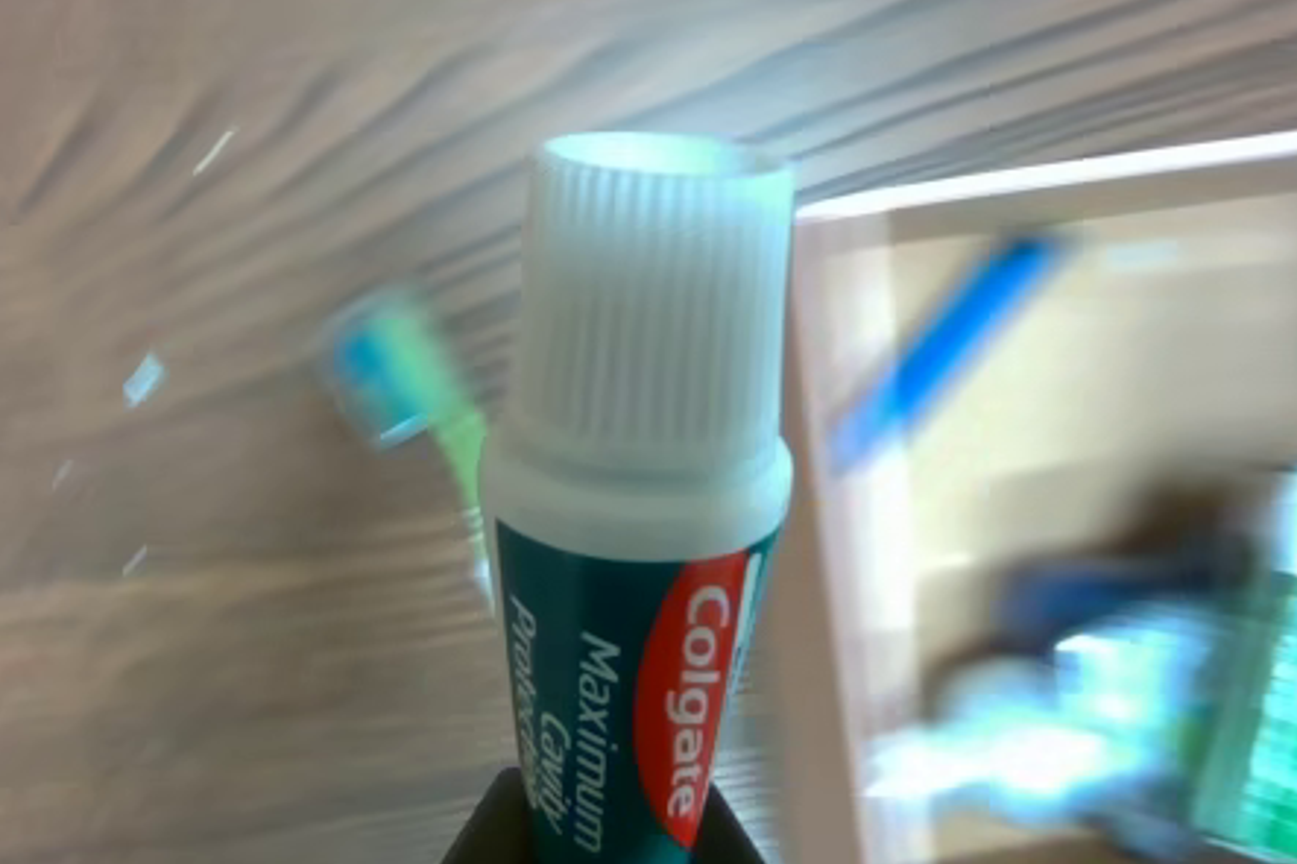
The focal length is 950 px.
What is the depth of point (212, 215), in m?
0.245
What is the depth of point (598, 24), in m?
0.246
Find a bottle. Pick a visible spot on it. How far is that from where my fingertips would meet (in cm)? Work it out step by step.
Where the fingertips would meet: pixel (609, 812), depth ≈ 9.5 cm
Bottle: pixel (636, 458), depth ≈ 5.8 cm
Forward = object depth − fingertip depth = 5.8 − 9.5 = -3.7 cm
Right of the fingertips ≈ 0.2 cm
Down from the fingertips ≈ -3.5 cm
Distance = √(forward² + right² + down²) = √((-3.7)² + 0.2² + (-3.5)²) = 5.1 cm
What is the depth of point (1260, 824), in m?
0.213
